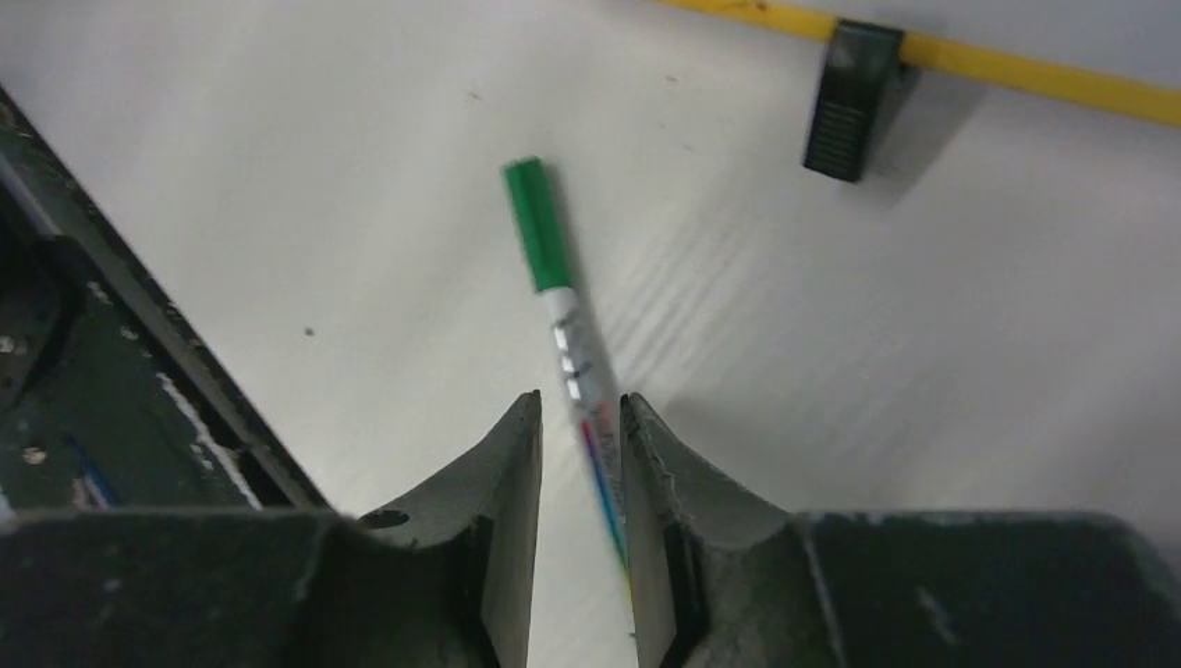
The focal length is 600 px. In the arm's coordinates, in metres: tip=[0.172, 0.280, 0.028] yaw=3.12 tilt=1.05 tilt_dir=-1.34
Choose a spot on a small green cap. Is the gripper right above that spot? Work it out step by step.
Small green cap: pixel (527, 181)
Spot straight below the gripper: (608, 403)
Offset right in the picture ≈ -0.022 m
Offset up in the picture ≈ 0.064 m
Picture right, in the arm's axes = (cos(yaw), sin(yaw)) = (cos(3.12), sin(3.12)) = (-1.000, 0.022)
Picture up, in the arm's axes = (-sin(yaw), cos(yaw)) = (-0.022, -1.000)
Move = offset right · picture right + offset up · picture up = -0.022 · (-1.000, 0.022) + 0.064 · (-0.022, -1.000) = (0.021, -0.064) m
Target = tip + move = (0.172, 0.280) + (0.021, -0.064) = (0.193, 0.216) m
Length of the move = √(0.021² + (-0.064)²) = 0.067 m
Lined up (within 0.02 m)? 0.067 ≥ 0.02, so no
